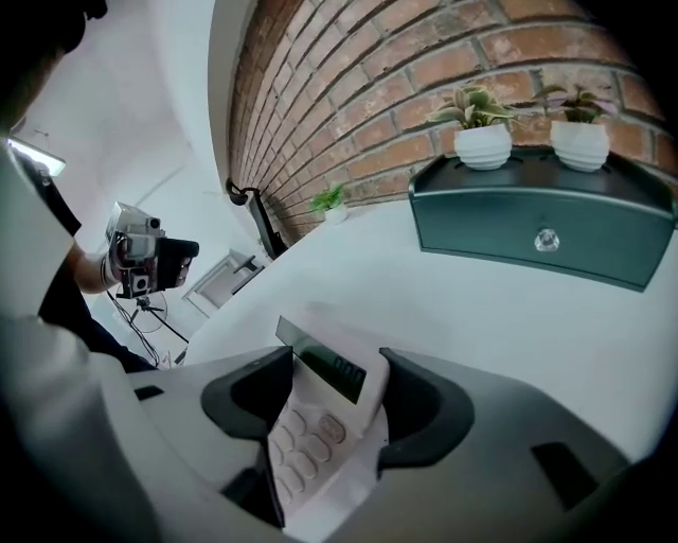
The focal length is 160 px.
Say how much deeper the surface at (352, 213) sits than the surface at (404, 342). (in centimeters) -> Relative to the surface at (404, 342), the surface at (352, 213) is further back by 32.9 cm.
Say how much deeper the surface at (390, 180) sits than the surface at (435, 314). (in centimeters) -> Relative to the surface at (435, 314), the surface at (390, 180) is further back by 22.2 cm.
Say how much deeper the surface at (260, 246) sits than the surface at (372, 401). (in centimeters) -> Relative to the surface at (372, 401), the surface at (260, 246) is further back by 190.7 cm.
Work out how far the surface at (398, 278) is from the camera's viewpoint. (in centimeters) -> The distance between the camera and the surface at (398, 278) comes out to 17.4 cm.
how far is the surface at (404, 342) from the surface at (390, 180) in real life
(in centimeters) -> As the crow flies, the surface at (390, 180) to the surface at (404, 342) is 36.1 cm.
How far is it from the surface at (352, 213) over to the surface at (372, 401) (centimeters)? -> The surface at (352, 213) and the surface at (372, 401) sit about 44.4 cm from each other.
